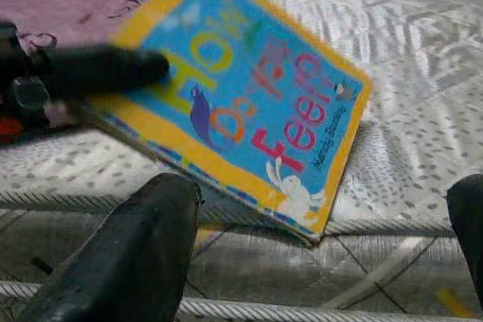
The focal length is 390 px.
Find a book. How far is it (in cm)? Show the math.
Position in the image: (257, 108)
Opposite edges: (125, 23), (351, 145)
Apparent span = sqrt((351 - 125)**2 + (145 - 23)**2) = 257 px
Real span ~ 19.1 cm
Depth = focal length * real span / apparent span = 390 * 19.1 / 257 = 29.0 cm
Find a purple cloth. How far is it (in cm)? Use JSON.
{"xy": [65, 4], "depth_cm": 59.6}
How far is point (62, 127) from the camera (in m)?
0.357
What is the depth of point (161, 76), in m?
0.259
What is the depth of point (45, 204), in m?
0.282
